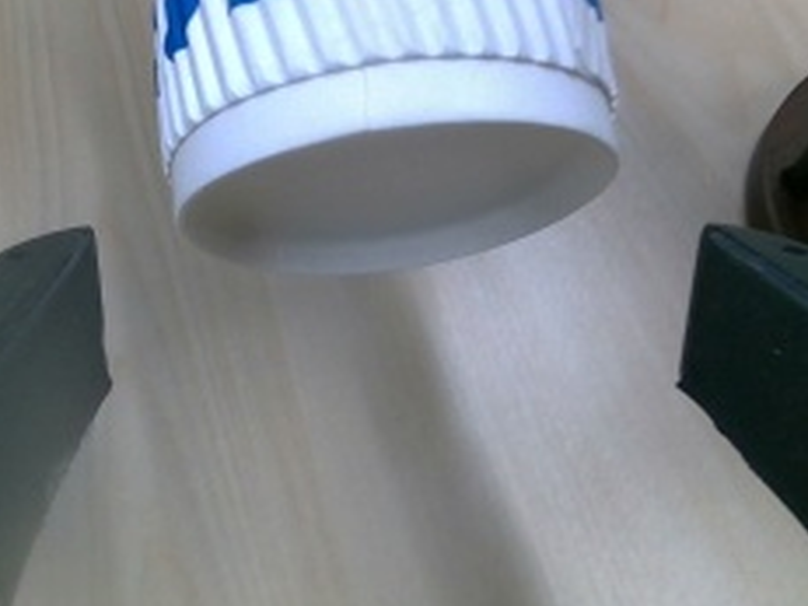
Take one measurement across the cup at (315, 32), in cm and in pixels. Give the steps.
Actual size: about 5.0 cm
Endpoints: (153, 44), (600, 12)
Size in the image = sqrt((600 - 153)^2 + (44 - 12)^2) = 448 px
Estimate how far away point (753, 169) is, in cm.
18.7
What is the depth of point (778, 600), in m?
0.14
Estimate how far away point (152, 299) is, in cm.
18.8
